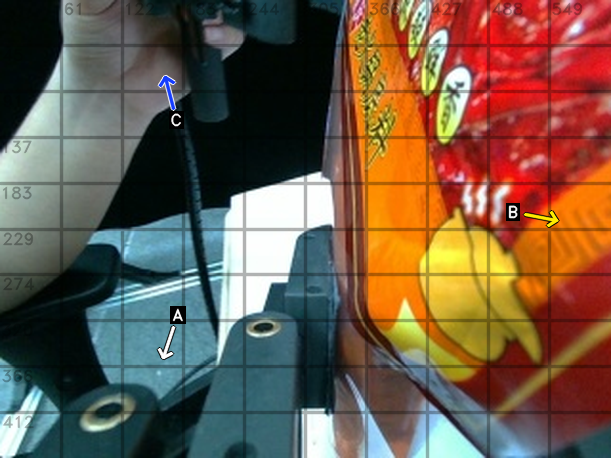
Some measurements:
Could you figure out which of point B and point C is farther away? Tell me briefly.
Point C.
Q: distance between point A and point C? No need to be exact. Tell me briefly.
Around 107 centimeters, point to point.
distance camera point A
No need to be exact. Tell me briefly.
Roughly 121 centimeters from the viewpoint.
